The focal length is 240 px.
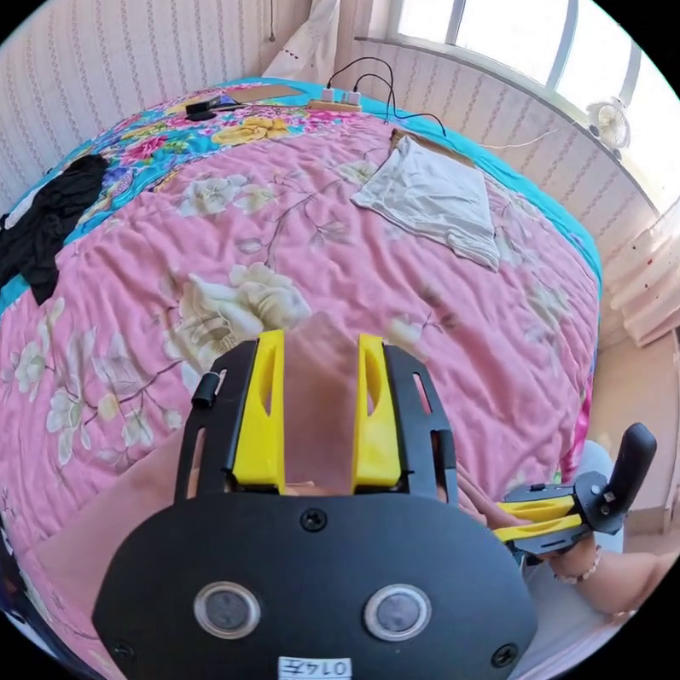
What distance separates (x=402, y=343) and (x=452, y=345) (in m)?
0.056

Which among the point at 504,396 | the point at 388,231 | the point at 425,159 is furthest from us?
the point at 425,159

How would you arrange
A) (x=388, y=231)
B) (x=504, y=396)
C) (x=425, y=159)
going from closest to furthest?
(x=504, y=396), (x=388, y=231), (x=425, y=159)

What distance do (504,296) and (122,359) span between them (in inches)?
18.56

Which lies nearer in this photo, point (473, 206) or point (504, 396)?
point (504, 396)

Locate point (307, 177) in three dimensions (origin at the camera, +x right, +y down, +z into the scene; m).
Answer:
(-0.048, -0.258, 0.326)

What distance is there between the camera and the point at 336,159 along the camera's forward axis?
364 mm

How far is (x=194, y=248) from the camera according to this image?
0.244 meters

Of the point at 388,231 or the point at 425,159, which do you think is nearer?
the point at 388,231

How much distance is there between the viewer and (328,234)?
0.919 ft

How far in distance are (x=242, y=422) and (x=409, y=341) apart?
18.9cm

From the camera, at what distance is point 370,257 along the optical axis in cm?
27.4

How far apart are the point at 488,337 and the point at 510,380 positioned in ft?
0.179

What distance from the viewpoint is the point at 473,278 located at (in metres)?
0.283

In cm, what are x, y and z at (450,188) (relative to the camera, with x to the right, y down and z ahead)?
(20.6, -27.2, 36.2)

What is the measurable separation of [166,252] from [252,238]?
112 millimetres

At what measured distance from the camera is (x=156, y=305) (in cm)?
21.7

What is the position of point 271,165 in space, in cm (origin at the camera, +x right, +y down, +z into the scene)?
(-11.3, -30.0, 33.7)

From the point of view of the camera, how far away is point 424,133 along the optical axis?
0.515m

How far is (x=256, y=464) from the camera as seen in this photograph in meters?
0.062

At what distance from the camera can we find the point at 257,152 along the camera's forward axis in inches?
14.37

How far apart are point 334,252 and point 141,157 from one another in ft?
2.016

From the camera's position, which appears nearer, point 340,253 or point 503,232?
point 340,253
